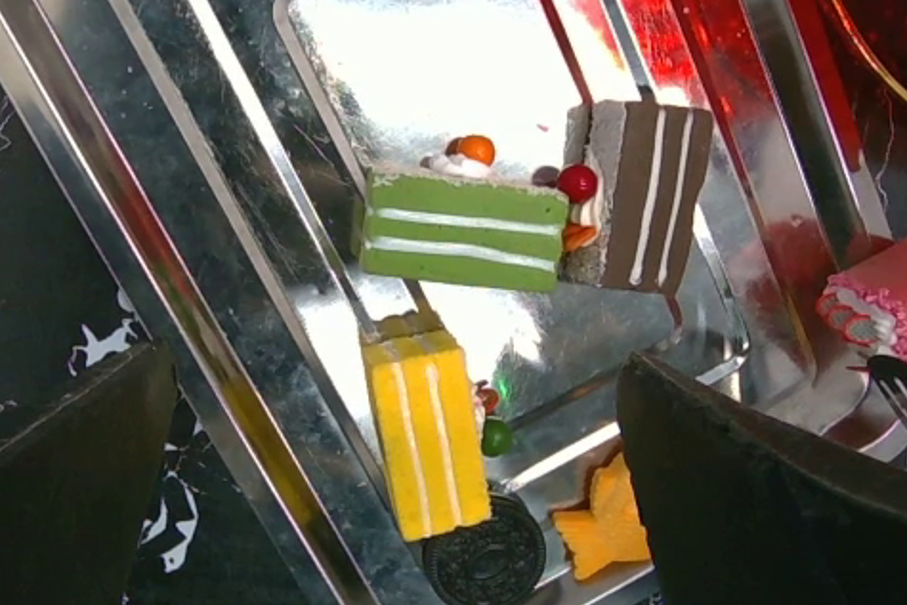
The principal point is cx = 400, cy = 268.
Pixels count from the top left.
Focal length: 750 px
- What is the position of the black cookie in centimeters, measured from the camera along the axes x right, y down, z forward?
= (3.1, 11.1, 27.5)
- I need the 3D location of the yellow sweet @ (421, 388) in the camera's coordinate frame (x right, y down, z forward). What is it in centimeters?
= (0.7, 3.9, 24.6)
